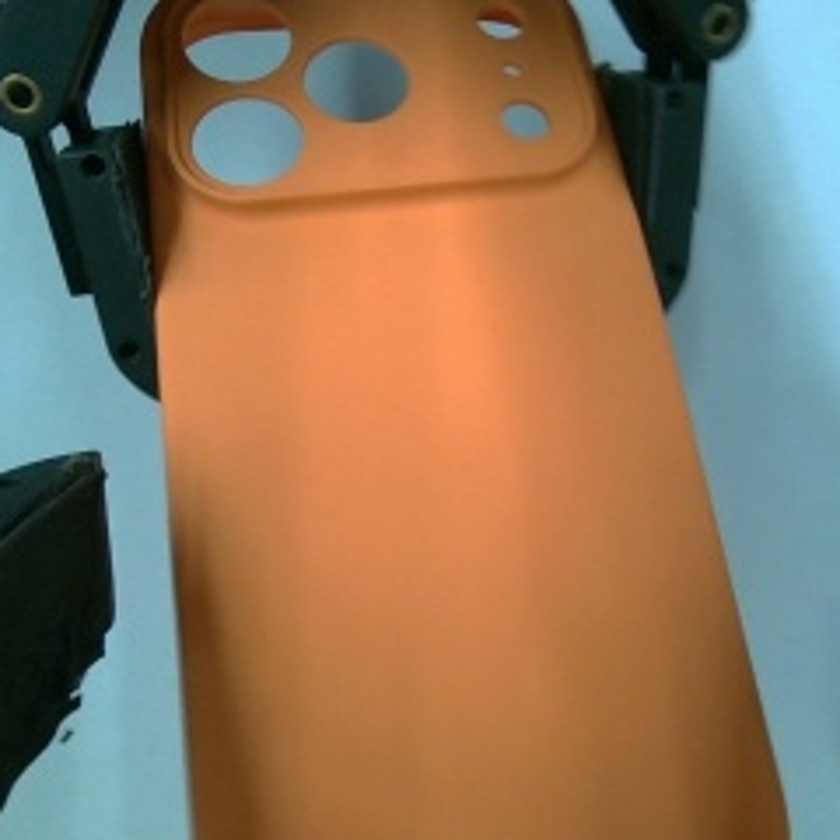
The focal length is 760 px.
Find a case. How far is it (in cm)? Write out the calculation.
Location: (435, 474)
Opposite edges: (167, 441), (684, 404)
Size in the image = √((684 - 167)² + (441 - 404)²) = 518 px
Real size ≈ 8.0 cm
Distance = focal length × real size / size in the image = 760 × 8.0 / 518 = 11.7 cm
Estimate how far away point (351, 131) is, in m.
0.13
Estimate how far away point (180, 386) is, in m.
0.12
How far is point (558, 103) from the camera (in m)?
0.13
